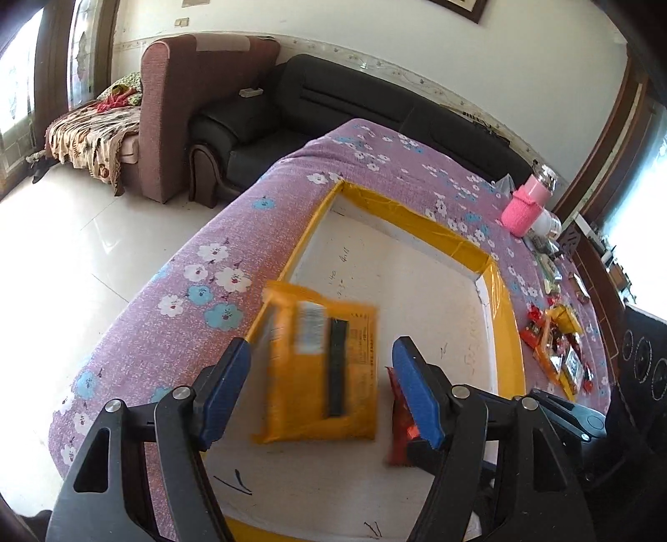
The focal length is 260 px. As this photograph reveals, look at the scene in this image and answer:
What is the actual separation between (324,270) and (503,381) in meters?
0.207

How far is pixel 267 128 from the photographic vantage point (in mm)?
1190

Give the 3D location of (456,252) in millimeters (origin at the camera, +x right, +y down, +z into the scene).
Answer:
(167, -26, 285)

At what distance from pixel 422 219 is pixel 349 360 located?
216 millimetres

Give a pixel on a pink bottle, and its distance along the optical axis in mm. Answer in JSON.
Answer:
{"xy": [525, 207], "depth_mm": 416}

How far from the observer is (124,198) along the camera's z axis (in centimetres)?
113.9

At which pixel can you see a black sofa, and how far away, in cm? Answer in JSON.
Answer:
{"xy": [334, 104], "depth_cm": 125.9}

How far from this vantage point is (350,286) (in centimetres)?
22.5

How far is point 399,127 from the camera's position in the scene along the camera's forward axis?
126.1 centimetres

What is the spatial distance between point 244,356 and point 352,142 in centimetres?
46.5

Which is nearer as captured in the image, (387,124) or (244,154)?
(244,154)

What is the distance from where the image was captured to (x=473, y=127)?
3.876 ft

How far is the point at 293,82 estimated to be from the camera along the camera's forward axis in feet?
4.007

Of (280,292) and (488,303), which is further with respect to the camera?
(488,303)

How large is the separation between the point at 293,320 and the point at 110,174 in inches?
63.36

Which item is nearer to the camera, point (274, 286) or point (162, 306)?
point (274, 286)

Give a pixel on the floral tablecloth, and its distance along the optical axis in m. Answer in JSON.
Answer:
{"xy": [216, 288], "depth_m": 0.177}

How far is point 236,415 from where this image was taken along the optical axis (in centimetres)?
13.0

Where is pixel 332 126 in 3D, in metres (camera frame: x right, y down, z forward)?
(0.066, -0.835, 1.291)

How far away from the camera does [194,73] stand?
77.4 cm
